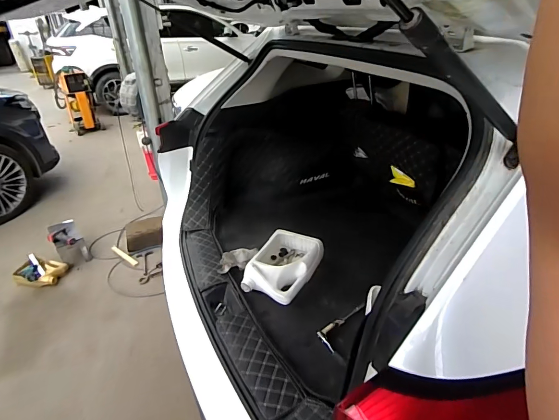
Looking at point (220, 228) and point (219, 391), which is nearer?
point (219, 391)

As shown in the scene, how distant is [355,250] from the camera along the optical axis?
1320 mm

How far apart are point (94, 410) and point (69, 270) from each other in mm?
1147

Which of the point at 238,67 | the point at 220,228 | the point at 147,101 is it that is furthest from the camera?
the point at 147,101

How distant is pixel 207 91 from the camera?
1.449 meters

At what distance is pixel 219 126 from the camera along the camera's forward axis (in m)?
1.433

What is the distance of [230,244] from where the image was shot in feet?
4.809

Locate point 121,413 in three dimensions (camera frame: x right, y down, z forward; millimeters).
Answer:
(-761, 976, 1686)

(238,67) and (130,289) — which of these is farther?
(130,289)

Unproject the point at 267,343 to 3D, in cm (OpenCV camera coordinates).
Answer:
(-3.5, 38.2, 100.4)

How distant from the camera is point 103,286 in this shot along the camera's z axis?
2295 millimetres

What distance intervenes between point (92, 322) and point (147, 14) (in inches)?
73.26

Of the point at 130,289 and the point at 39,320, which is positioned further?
the point at 130,289

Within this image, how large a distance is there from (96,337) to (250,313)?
1.307 meters

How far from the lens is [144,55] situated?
2236 mm

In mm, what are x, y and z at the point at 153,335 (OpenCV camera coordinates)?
(-708, 705, 1971)

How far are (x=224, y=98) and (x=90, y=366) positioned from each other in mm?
1529

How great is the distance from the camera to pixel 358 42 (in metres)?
0.912

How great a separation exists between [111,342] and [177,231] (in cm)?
88.2

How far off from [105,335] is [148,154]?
123.7 cm

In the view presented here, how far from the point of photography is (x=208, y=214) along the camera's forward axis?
5.061 feet

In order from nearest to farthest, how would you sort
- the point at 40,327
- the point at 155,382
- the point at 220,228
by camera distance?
1. the point at 220,228
2. the point at 155,382
3. the point at 40,327

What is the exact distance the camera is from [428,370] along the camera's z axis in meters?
0.480
